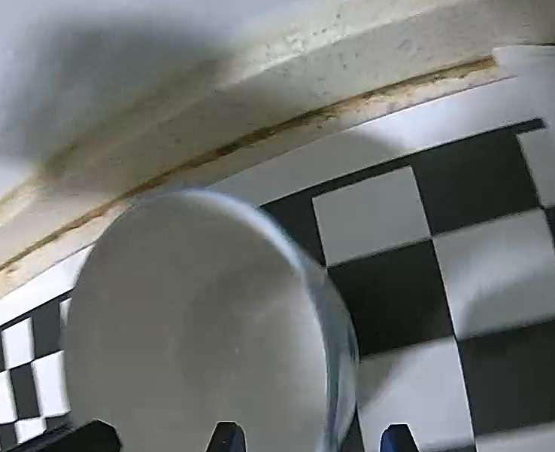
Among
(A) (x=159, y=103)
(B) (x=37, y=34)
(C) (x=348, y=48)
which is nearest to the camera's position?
(B) (x=37, y=34)

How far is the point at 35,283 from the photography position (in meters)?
0.25

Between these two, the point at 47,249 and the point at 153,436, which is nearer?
the point at 153,436

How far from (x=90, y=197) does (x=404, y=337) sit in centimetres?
15.5

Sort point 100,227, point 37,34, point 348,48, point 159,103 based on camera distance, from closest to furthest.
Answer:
1. point 37,34
2. point 348,48
3. point 159,103
4. point 100,227

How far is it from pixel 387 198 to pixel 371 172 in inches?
0.46

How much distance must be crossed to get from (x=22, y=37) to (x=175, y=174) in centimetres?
10.3

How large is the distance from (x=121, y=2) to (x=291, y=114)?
0.08 meters

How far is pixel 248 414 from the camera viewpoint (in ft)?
0.56

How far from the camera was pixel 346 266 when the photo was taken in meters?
0.16

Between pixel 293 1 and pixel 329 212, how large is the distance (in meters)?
0.07

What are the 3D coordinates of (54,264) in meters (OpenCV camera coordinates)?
(-0.127, 0.017, 0.243)

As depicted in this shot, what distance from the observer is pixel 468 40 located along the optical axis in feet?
0.44

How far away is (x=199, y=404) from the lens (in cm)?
17.8

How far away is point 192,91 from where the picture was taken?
0.16 meters

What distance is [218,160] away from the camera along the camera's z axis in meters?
0.19

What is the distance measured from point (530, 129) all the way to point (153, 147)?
0.14 m

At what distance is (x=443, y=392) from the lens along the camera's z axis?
0.14 metres

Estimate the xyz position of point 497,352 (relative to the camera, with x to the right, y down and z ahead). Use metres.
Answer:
(0.069, 0.038, 0.129)

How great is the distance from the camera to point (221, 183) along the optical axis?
19.0 cm

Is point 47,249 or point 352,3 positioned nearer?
point 352,3

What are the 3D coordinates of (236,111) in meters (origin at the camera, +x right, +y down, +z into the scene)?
(-0.015, -0.042, 0.167)
